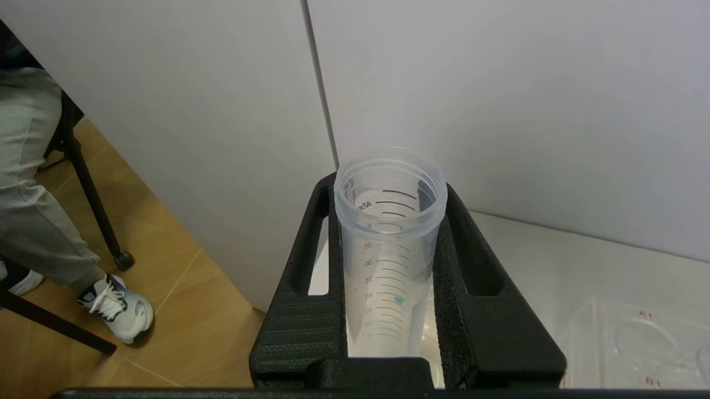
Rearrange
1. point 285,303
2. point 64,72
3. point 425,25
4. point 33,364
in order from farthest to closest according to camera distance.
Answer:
point 33,364
point 64,72
point 425,25
point 285,303

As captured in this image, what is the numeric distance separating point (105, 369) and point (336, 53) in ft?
4.25

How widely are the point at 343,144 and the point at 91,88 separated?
1.197ft

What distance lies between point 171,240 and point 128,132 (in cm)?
95.0

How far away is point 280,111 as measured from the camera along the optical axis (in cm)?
34.8

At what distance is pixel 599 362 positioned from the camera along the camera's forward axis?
0.25 meters

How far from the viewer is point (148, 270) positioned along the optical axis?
4.295ft

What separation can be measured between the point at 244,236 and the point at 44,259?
698 millimetres

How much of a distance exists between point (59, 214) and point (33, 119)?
25.7 cm

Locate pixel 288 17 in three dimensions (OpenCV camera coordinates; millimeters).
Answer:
(-46, -131, 259)

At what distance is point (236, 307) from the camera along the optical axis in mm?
1169

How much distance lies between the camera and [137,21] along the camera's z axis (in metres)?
0.33

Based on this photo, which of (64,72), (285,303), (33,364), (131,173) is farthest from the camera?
(131,173)

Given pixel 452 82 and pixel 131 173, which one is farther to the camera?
pixel 131 173

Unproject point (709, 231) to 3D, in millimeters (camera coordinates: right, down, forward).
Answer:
(271, 27, 269)

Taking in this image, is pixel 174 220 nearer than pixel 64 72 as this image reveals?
No

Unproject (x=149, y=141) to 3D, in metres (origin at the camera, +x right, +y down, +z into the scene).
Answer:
(-0.305, -0.084, 0.537)

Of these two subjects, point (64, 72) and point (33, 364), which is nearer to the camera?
point (64, 72)

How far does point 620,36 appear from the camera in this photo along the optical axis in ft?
0.63

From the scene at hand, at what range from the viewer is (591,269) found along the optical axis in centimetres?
29.8

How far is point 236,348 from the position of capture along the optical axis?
108.3 cm

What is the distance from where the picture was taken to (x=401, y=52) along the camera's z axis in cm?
24.7

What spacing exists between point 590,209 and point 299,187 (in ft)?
1.01
